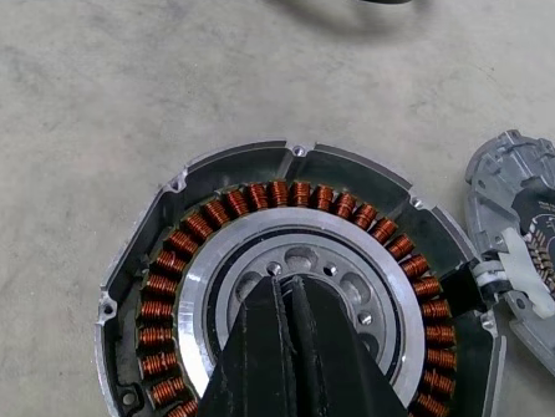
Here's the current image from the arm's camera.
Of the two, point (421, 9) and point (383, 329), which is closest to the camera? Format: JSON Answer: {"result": "point (383, 329)"}
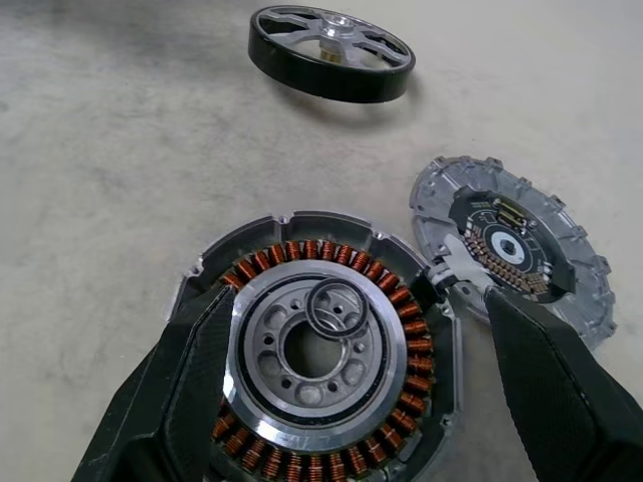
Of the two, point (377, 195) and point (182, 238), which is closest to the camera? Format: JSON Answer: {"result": "point (182, 238)"}
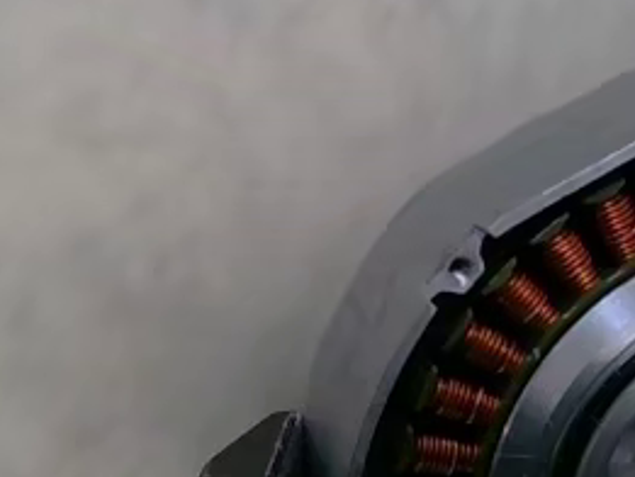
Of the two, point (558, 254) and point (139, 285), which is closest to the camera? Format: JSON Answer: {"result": "point (558, 254)"}
